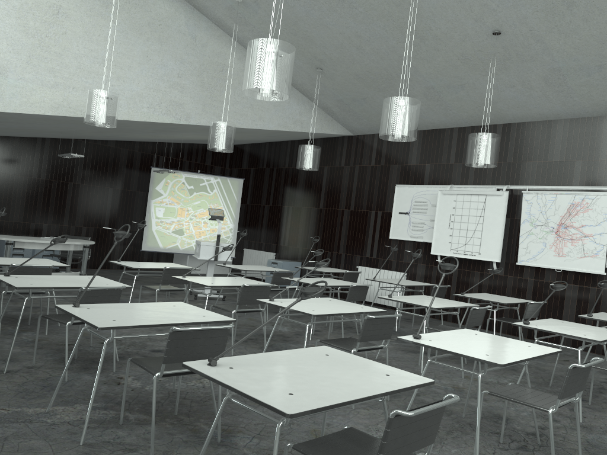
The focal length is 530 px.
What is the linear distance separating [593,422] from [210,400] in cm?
299

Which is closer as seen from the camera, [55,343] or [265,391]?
[265,391]

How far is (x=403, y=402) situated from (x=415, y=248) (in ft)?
17.3

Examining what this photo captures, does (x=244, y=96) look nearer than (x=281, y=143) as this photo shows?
Yes

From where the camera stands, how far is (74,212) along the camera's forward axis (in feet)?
35.3

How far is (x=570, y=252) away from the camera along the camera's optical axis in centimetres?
730

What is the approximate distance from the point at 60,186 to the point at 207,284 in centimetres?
686

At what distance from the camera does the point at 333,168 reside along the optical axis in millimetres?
10806

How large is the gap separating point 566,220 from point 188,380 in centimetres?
572

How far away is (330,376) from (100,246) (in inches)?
392

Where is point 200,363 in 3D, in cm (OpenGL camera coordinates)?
(-45, -59, -228)

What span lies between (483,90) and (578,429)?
18.2ft

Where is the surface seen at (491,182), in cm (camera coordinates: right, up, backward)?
(298, 72, -832)

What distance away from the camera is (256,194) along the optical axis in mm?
12503

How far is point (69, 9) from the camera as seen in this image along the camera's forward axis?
21.8 feet

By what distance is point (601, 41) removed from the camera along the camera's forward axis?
19.5 ft

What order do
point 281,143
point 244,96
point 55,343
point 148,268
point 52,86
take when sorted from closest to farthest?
point 55,343
point 148,268
point 52,86
point 244,96
point 281,143

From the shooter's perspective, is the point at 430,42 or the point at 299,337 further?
the point at 430,42

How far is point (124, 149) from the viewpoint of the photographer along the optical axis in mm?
11399

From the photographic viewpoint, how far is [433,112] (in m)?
8.66

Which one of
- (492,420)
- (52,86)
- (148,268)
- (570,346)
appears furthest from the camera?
(570,346)

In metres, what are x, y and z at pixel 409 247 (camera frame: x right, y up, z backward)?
(1.88, -0.36, -9.29)

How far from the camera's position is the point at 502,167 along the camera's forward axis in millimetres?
8218
